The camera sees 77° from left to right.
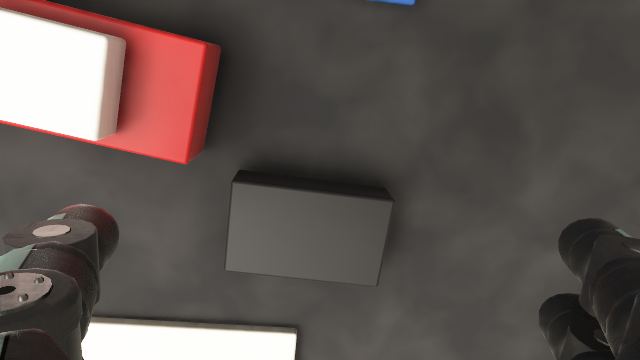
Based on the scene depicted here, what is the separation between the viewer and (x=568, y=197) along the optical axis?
251 millimetres

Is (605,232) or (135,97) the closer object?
(605,232)

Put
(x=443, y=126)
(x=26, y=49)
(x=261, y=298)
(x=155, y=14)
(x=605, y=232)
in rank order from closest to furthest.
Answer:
(x=605, y=232) < (x=26, y=49) < (x=155, y=14) < (x=443, y=126) < (x=261, y=298)

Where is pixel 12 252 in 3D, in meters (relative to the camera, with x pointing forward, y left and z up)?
(0.109, 0.083, -0.020)

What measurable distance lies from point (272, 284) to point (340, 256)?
0.189 feet

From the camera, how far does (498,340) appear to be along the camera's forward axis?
27.8 centimetres

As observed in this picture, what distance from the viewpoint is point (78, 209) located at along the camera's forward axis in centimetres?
14.4

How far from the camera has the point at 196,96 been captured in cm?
19.1

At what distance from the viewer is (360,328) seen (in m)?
0.271

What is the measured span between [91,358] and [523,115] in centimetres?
30.8

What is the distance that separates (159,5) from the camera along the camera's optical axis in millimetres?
212

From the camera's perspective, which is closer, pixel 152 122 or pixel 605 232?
pixel 605 232

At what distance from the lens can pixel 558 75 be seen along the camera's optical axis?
0.230 metres

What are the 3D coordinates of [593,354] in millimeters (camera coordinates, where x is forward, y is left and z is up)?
(116, -79, -50)

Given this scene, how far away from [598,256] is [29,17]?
0.221 m

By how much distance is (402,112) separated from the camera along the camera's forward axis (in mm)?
232

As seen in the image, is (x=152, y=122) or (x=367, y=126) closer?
(x=152, y=122)

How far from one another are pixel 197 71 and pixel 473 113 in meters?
0.154

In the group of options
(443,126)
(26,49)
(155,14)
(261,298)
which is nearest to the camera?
(26,49)

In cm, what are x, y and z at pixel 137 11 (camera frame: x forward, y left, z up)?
(21.2, 9.6, 8.9)

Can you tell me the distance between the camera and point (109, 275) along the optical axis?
0.253 m

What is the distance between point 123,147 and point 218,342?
0.140 meters

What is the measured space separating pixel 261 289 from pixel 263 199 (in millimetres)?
74
